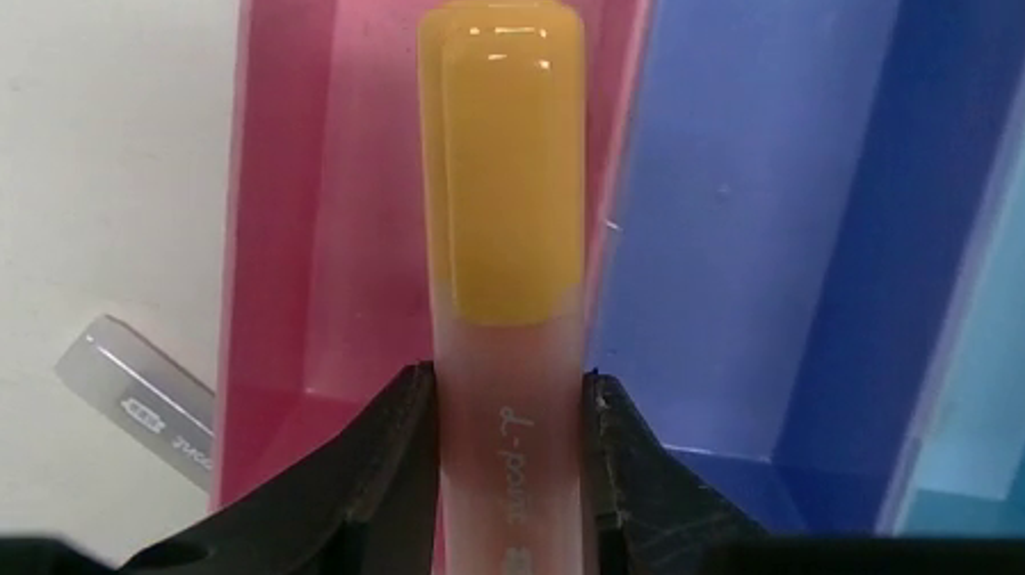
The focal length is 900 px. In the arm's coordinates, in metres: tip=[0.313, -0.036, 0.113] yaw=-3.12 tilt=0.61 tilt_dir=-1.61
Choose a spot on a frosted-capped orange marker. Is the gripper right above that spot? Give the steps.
Frosted-capped orange marker: at (503, 65)
Where the gripper would land: (512, 392)
Error right in the picture ≈ -0.001 m
Error up in the picture ≈ 0.054 m
Picture right, in the arm's axes = (cos(yaw), sin(yaw)) = (cos(-3.12), sin(-3.12)) = (-1.000, -0.022)
Picture up, in the arm's axes = (-sin(yaw), cos(yaw)) = (0.022, -1.000)
Move = error right × picture right + error up × picture up = -0.001 × (-1.000, -0.022) + 0.054 × (0.022, -1.000) = (0.002, -0.054) m
Target = tip + move = (0.313, -0.036) + (0.002, -0.054) = (0.315, -0.090) m
Length of the move = √(0.002² + (-0.054)²) = 0.054 m
Lined up (within 0.02 m)? 0.054 ≥ 0.02, so no
